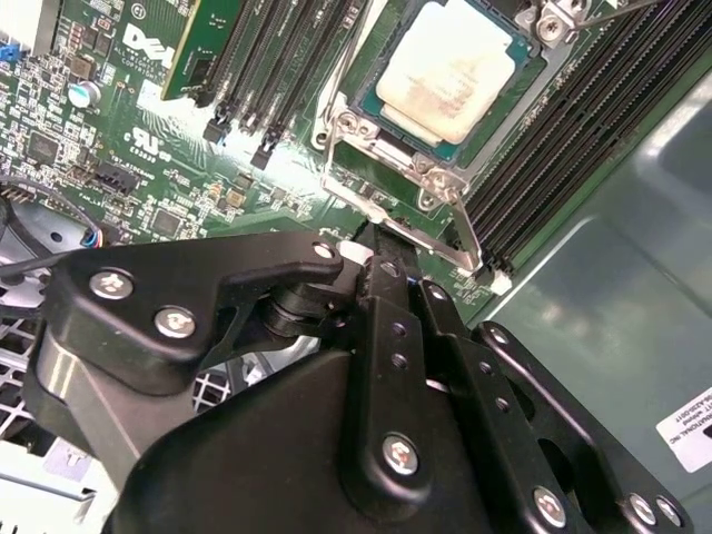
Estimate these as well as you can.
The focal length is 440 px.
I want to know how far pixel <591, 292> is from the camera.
approximately 7.2 in
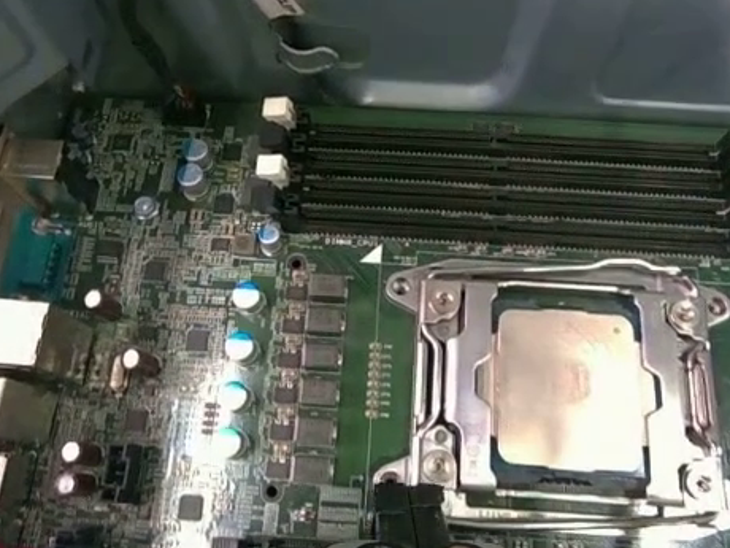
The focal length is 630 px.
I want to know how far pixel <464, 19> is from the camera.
approximately 6.9 in
